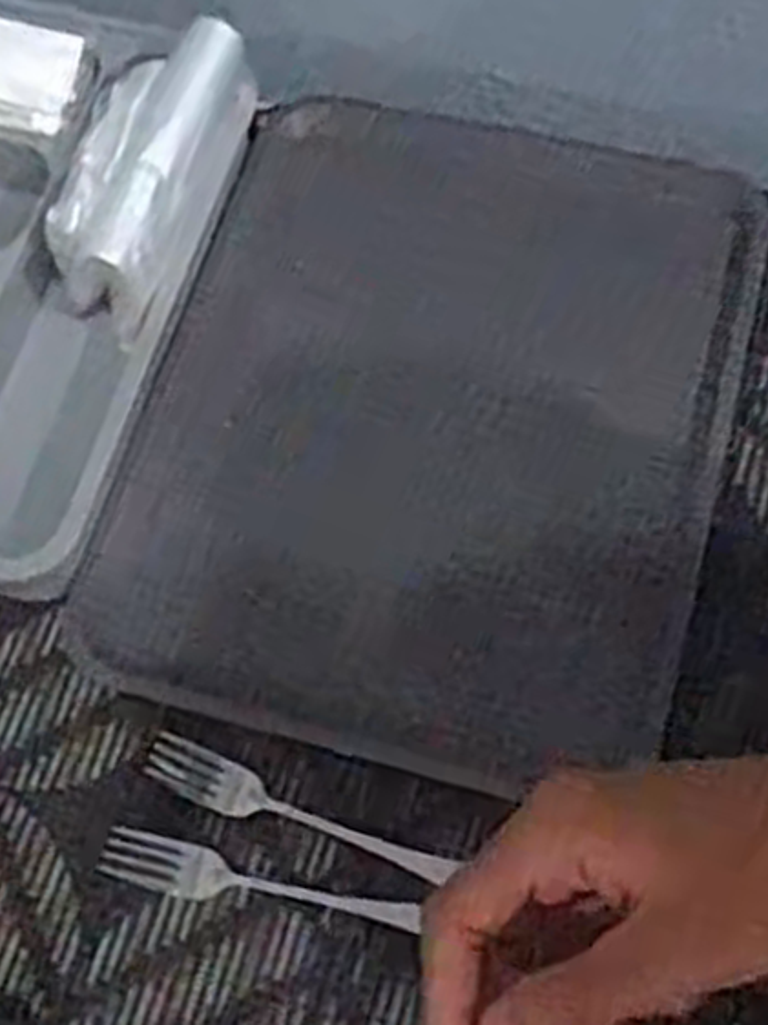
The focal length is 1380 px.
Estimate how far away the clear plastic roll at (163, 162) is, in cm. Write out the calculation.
Endpoints: (228, 23), (80, 316)
Physical span ≈ 16.9 cm
Span in the image = sqrt((228 - 80)^2 + (316 - 23)^2) = 328 px
Distance = focal length * physical span / span in the image = 1380 * 16.9 / 328 = 71.1 cm
